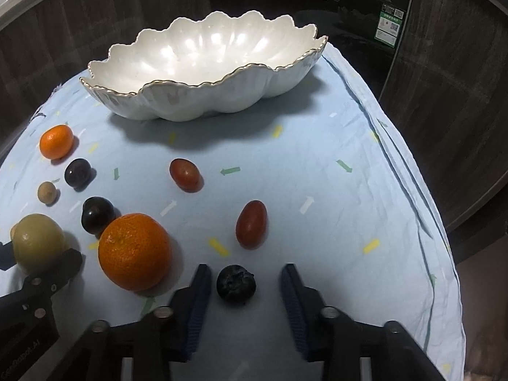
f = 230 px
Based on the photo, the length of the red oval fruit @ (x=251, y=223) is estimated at 3 centimetres.
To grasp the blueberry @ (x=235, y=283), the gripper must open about 2 centimetres.
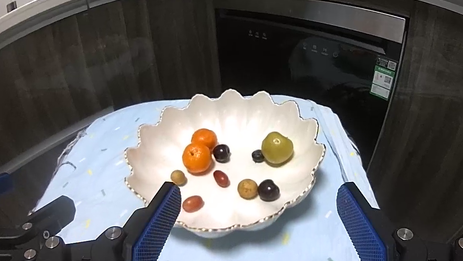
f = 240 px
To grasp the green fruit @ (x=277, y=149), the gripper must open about 5 centimetres.
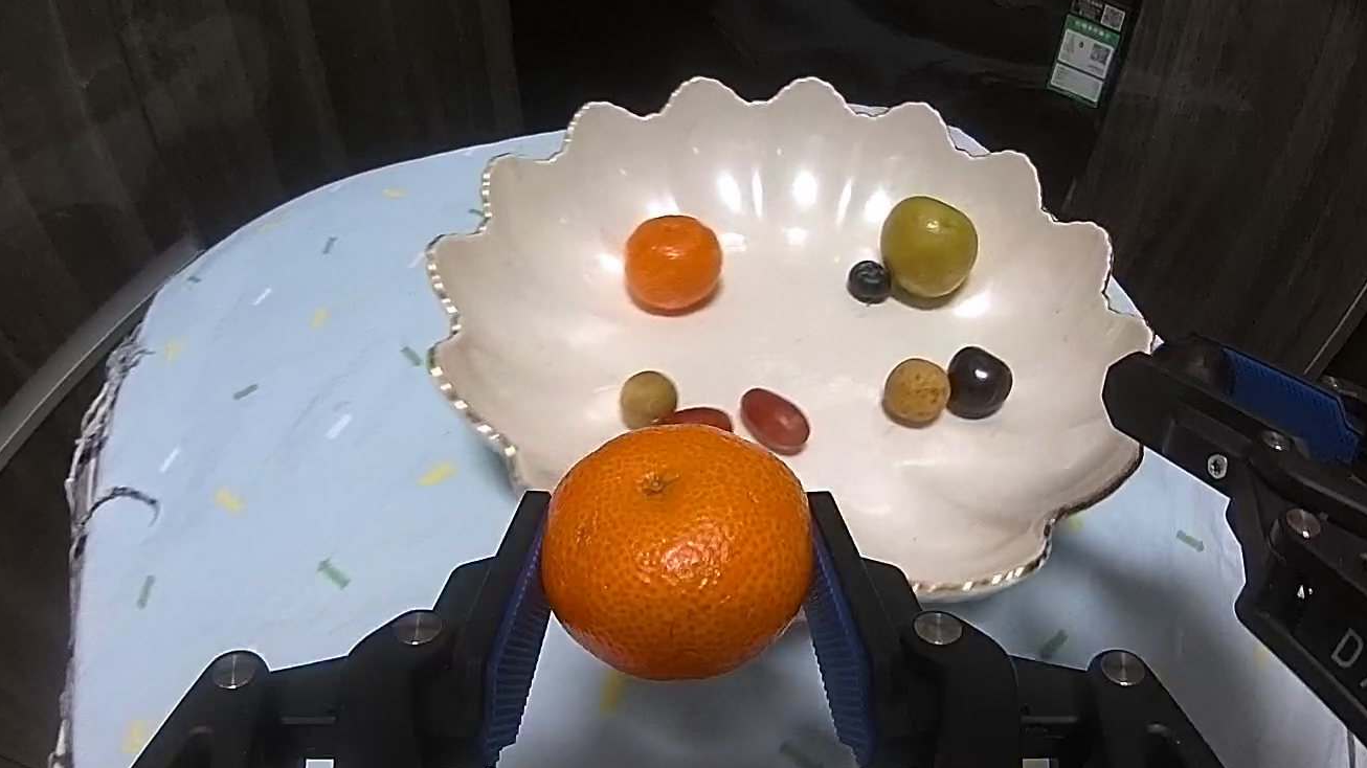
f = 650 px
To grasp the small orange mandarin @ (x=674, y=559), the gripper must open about 4 centimetres.
